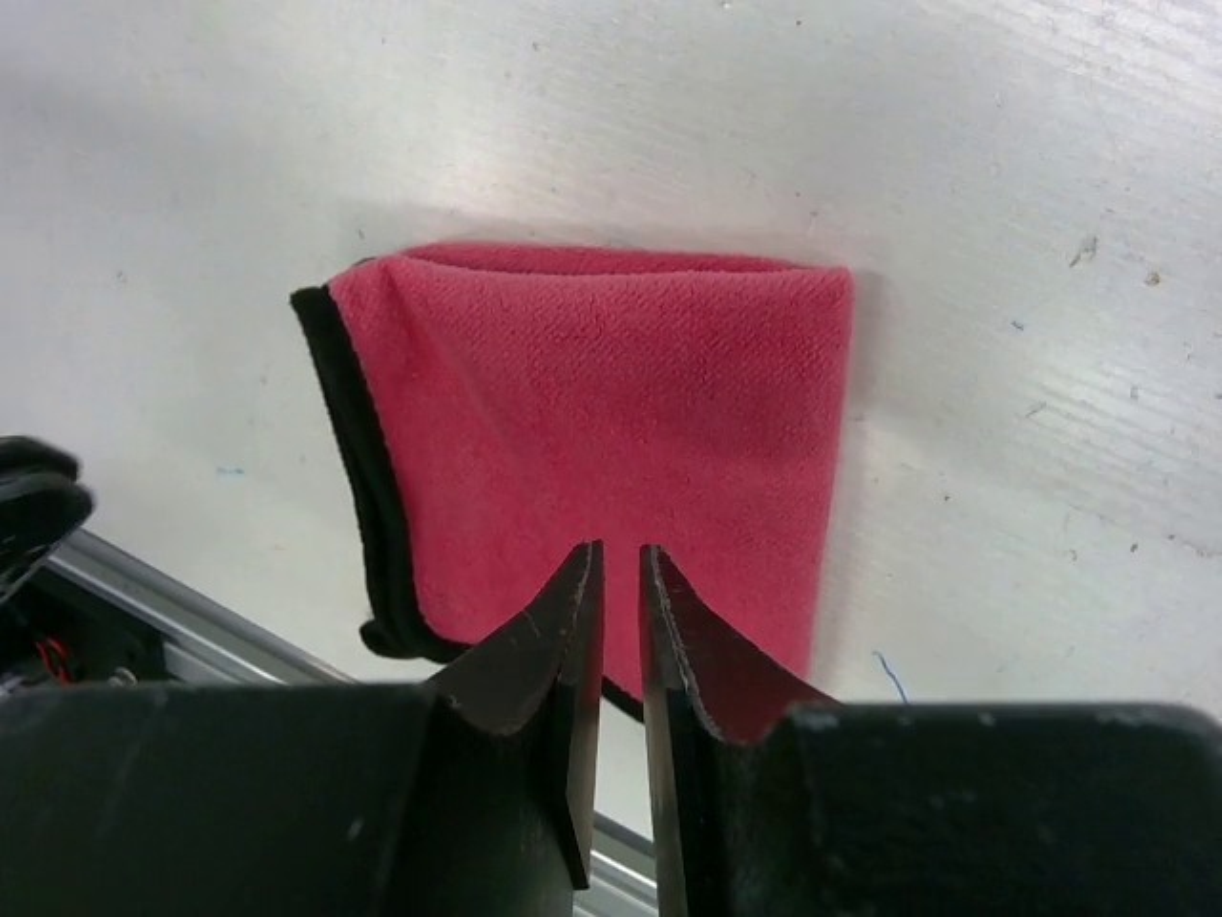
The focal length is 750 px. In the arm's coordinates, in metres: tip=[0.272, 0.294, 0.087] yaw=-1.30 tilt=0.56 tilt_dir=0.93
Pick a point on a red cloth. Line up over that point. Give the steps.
Red cloth: at (631, 400)
Spot straight below the gripper: (701, 449)
Gap right in the image ≈ -0.018 m
Gap up in the image ≈ 0.012 m
Image right, in the arm's axes = (cos(yaw), sin(yaw)) = (cos(-1.30), sin(-1.30)) = (0.267, -0.964)
Image up, in the arm's axes = (-sin(yaw), cos(yaw)) = (0.964, 0.267)
Move = gap right × image right + gap up × image up = -0.018 × (0.267, -0.964) + 0.012 × (0.964, 0.267) = (0.007, 0.021) m
Target = tip + move = (0.272, 0.294) + (0.007, 0.021) = (0.279, 0.315) m
Length of the move = √(0.007² + 0.021²) = 0.022 m
Already lined up (within 0.02 m)? 0.022 ≥ 0.02, so no
